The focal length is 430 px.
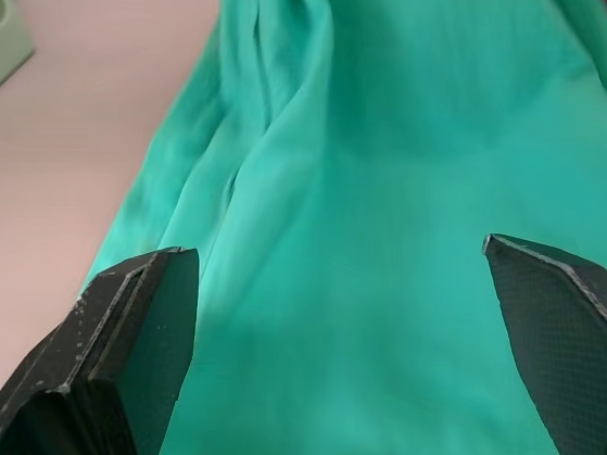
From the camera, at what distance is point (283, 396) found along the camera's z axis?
0.124 meters

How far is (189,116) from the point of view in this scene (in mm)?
213

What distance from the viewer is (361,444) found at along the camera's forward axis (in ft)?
0.396

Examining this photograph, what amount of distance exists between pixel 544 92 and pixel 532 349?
0.394ft

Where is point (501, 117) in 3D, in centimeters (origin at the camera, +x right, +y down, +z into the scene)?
(7.8, -4.3, 17.0)

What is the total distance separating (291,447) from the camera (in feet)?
0.388

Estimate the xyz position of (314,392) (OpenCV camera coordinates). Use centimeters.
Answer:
(0.3, 4.9, 12.6)

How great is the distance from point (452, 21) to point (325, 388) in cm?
14.5

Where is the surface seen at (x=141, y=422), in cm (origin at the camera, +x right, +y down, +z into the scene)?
(-2.5, 3.0, 6.4)

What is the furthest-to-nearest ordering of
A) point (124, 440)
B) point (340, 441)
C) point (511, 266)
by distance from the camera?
point (340, 441) > point (511, 266) > point (124, 440)

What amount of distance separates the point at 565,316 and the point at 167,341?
6.8cm

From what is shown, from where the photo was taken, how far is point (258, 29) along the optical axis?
0.608ft

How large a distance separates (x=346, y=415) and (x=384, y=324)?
0.030m

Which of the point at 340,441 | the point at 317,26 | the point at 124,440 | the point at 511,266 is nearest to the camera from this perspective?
the point at 124,440

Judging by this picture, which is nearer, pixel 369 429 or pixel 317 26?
pixel 369 429

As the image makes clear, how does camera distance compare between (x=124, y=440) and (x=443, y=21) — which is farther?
(x=443, y=21)

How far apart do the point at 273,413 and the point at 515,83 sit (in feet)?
0.488

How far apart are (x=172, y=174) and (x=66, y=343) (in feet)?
0.489

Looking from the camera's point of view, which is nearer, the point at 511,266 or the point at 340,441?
the point at 511,266

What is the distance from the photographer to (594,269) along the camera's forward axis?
2.88 inches

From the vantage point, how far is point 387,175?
0.177 metres

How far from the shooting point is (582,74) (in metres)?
0.160

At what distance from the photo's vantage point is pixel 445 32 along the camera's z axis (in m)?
0.168
